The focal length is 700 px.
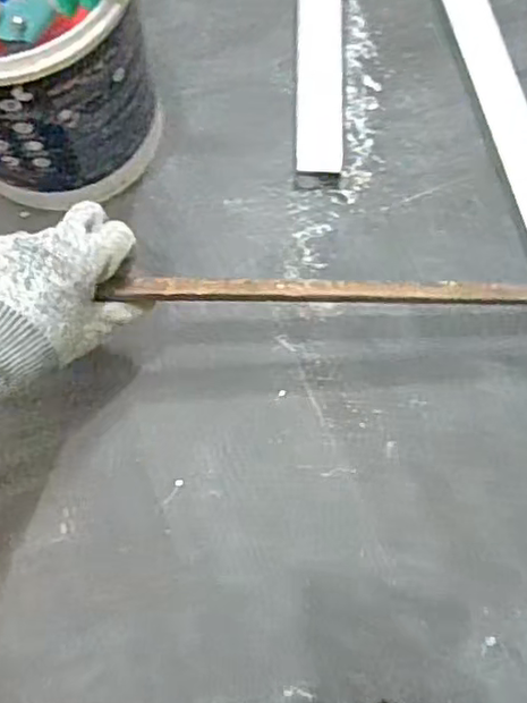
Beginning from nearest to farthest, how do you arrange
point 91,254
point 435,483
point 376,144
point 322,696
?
1. point 91,254
2. point 322,696
3. point 435,483
4. point 376,144

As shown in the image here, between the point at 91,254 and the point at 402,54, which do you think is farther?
the point at 402,54

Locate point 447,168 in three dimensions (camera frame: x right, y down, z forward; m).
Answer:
(0.165, -0.161, 0.648)

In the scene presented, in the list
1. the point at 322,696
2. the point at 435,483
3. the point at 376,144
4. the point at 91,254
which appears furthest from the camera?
the point at 376,144

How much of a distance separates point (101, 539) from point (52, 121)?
31.5cm

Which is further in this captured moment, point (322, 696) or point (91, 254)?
point (322, 696)

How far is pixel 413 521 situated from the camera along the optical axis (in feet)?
1.914

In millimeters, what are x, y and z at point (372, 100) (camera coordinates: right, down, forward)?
(100, -226, 666)

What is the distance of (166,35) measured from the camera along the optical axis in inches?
26.61

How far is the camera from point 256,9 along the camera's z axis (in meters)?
0.689

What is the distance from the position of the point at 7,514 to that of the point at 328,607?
0.270m

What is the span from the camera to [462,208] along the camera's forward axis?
63.7cm

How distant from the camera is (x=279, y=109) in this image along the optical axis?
666 millimetres

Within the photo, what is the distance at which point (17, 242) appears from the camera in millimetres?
447

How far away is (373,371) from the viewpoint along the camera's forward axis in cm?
60.1

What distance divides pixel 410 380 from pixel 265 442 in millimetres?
136

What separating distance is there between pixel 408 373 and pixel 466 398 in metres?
0.055

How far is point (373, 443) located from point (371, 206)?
21.3 cm

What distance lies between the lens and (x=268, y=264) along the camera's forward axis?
627mm

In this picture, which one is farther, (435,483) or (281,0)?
(281,0)

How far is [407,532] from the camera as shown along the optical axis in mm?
580

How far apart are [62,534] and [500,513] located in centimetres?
36.5

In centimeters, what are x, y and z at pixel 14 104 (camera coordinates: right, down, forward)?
(-16.6, -16.2, 48.9)
